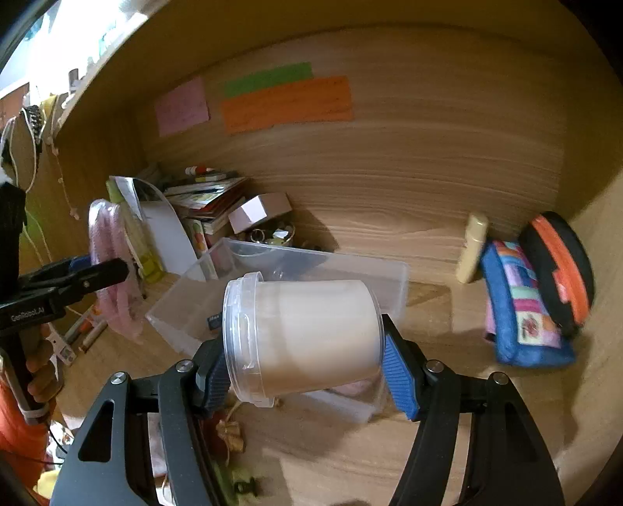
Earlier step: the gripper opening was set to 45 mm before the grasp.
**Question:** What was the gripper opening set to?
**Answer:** It was set to 45 mm.

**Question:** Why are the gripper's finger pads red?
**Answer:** The gripper's finger pads are blue, not red.

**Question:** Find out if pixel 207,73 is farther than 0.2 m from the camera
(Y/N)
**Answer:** Y

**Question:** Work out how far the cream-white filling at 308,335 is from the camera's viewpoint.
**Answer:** ~0.095 m

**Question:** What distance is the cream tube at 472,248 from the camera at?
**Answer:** ~0.259 m

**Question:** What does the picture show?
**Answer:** A gripper holds a cream-white container with a clear lid over a clear plastic bin on a cluttered wooden desk, with pouches, papers and sticky notes around it.

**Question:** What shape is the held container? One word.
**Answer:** Cylindrical

